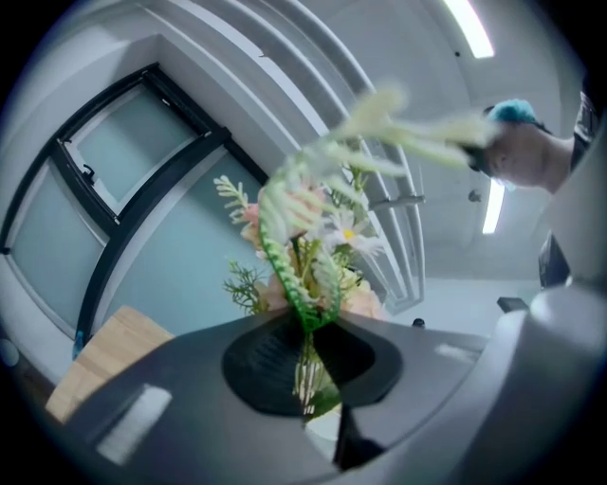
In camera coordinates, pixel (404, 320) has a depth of 227cm.
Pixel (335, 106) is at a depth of 62cm.
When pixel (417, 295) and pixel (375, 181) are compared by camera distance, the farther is pixel (417, 295).
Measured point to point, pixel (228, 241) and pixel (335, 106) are 105cm apart.
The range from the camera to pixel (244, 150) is 89cm.
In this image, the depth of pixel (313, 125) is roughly 79cm.
